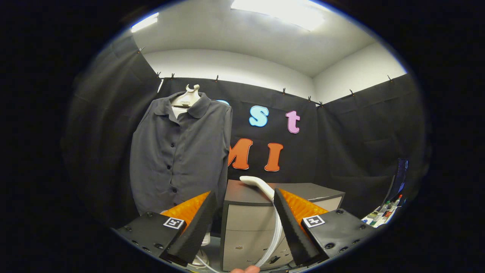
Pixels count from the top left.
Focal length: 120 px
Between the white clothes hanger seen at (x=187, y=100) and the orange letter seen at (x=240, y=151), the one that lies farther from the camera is the orange letter.
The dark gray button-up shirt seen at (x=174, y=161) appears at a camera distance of 0.43 m.
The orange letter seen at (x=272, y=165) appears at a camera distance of 1.27 m.
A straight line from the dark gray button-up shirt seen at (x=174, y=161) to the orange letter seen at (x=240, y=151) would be 0.81 m long.
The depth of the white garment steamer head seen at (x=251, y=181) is 0.53 m.
